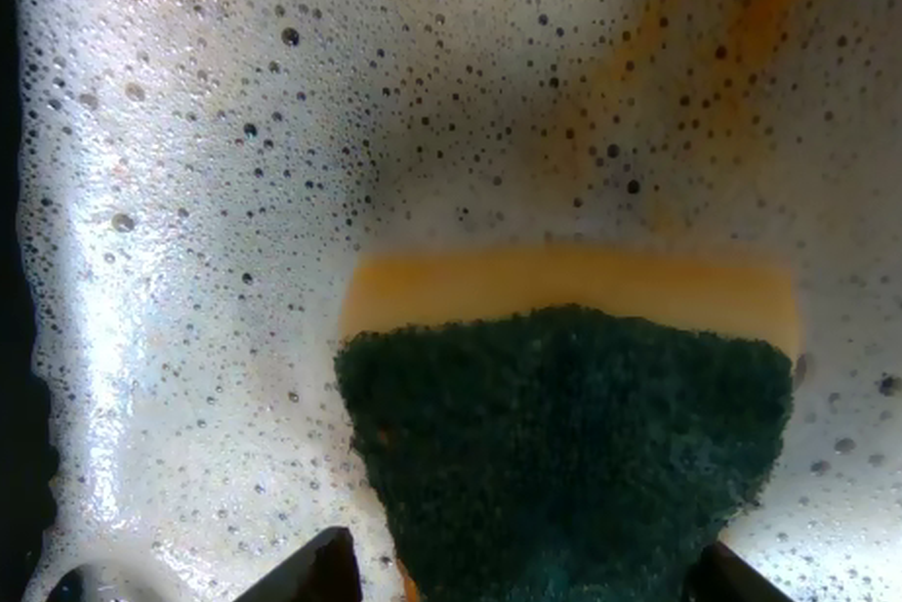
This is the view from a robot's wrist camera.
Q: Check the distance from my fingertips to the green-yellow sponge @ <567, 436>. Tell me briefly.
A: About 1.1 inches straight-line.
